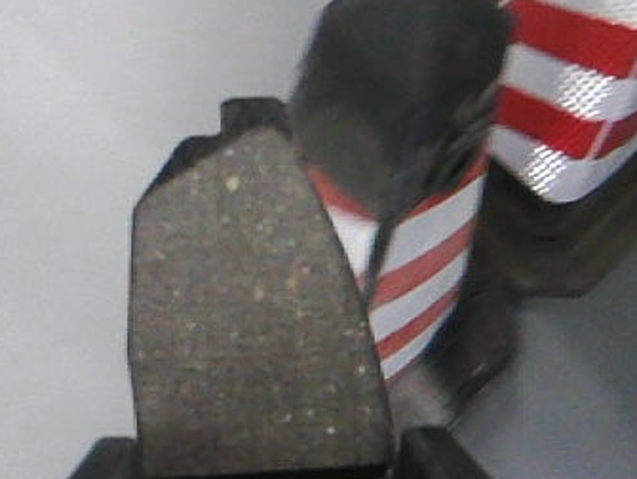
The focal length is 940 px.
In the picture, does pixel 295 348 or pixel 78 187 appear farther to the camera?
pixel 78 187

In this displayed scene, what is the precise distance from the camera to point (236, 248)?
0.16 metres

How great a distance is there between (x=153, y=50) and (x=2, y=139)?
185 mm

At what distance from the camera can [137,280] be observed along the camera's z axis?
0.16m

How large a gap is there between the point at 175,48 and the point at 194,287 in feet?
2.97

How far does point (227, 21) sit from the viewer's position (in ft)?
3.39

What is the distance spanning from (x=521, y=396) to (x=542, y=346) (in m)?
0.05

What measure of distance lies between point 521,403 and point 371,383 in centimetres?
85.5

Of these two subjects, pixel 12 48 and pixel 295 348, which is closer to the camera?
pixel 295 348

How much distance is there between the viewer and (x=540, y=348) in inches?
38.31

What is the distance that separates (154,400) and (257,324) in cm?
2.0

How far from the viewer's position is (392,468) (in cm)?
13.6

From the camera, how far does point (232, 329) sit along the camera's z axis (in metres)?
0.15

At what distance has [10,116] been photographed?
39.55 inches

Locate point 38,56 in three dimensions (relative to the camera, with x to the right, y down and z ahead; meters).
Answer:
(-0.300, -0.197, 1.019)

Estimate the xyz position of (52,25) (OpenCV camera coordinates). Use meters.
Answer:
(-0.287, -0.230, 1.025)

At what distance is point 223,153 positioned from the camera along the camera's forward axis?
16.0 cm

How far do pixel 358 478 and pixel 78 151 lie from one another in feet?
2.97

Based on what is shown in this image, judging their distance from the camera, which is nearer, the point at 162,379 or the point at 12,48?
the point at 162,379

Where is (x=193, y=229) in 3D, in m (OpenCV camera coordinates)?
(-0.021, -0.002, 0.158)

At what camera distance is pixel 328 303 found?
0.15 metres
